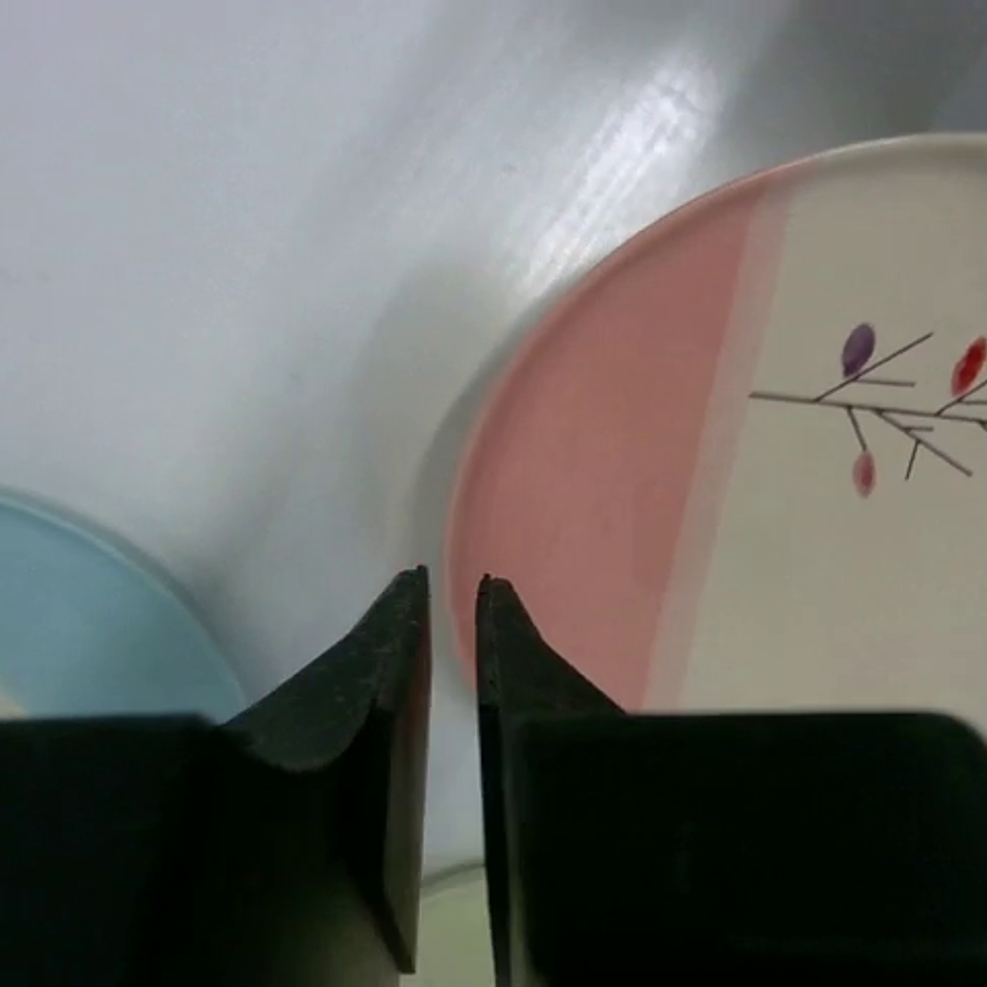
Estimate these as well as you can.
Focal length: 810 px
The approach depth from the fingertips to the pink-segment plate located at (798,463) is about 5.4 cm.
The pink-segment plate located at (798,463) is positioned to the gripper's right.
